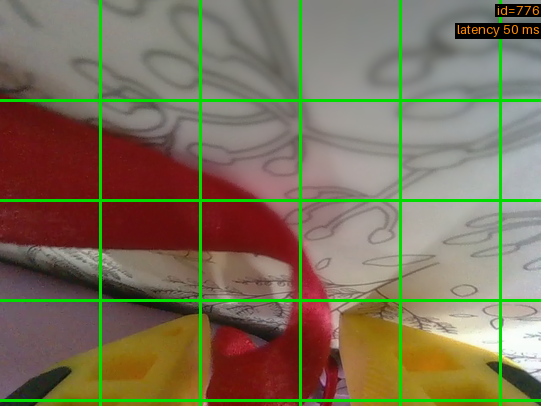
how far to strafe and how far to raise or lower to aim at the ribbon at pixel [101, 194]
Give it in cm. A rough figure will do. Left 2 centimeters, then up 5 centimeters
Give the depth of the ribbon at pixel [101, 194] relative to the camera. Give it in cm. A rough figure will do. 4 centimeters
